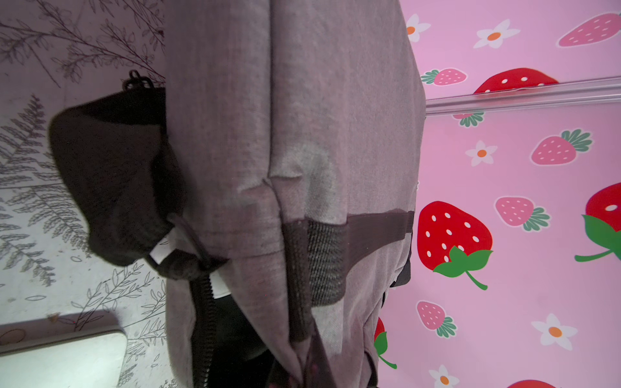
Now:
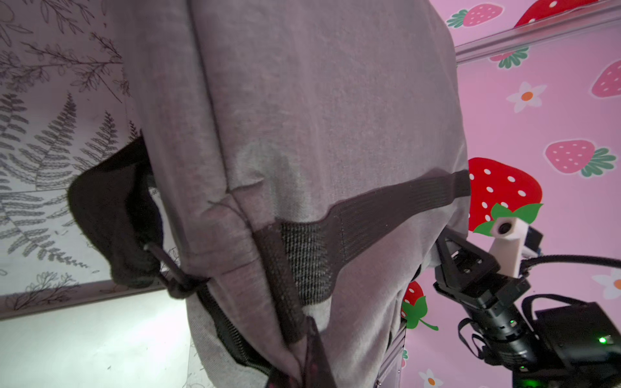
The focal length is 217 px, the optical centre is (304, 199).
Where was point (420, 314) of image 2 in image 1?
[381, 350]
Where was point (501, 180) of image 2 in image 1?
[458, 225]
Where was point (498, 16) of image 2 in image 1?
[462, 81]
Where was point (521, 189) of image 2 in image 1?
[475, 235]
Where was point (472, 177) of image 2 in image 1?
[434, 218]
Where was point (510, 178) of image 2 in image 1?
[467, 224]
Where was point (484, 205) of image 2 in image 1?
[444, 246]
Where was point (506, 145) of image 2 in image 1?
[463, 193]
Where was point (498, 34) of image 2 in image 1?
[461, 96]
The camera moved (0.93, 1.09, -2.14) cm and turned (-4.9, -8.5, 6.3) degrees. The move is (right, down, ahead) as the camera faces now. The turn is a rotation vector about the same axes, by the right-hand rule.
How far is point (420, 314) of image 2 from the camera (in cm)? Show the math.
Same point in image 1: (381, 350)
Lens distortion: small, but non-square pixels can throw off triangulation
Depth by eye ≈ 64.8 cm
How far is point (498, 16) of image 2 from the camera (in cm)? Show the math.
Same point in image 1: (462, 81)
Lens distortion: small, but non-square pixels can throw off triangulation
Depth by eye ≈ 45.3 cm
